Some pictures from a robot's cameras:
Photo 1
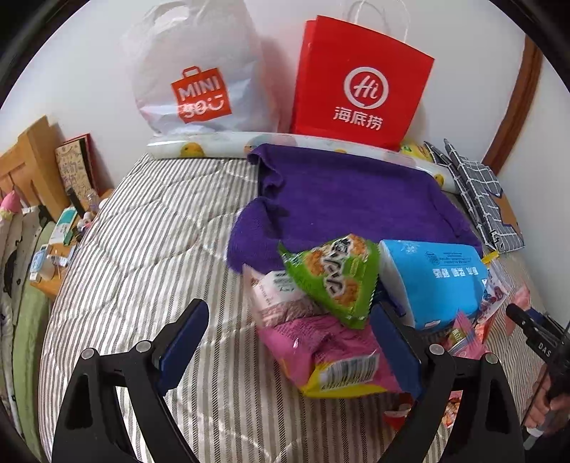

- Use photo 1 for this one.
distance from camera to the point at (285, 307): 161 mm.
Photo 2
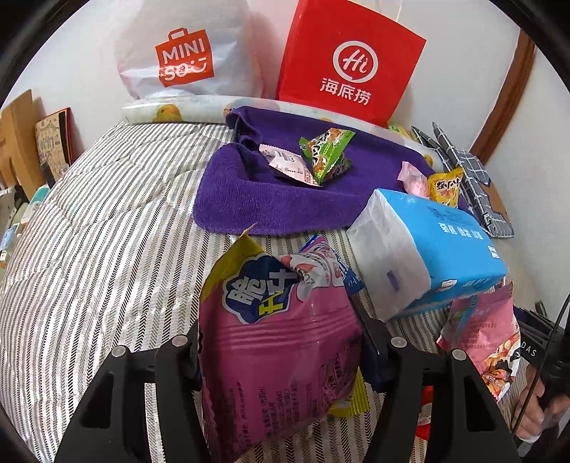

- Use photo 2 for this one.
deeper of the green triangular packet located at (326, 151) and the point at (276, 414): The green triangular packet located at (326, 151).
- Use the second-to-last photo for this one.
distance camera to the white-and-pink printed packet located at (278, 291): 169 mm.
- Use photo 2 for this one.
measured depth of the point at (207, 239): 154 mm.
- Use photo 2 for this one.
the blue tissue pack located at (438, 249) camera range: 117 mm.
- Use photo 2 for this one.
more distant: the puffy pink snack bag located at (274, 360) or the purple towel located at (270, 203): The purple towel.
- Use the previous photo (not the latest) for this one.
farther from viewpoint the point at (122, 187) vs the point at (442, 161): The point at (442, 161).
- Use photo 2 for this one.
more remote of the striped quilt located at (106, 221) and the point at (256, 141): The point at (256, 141).
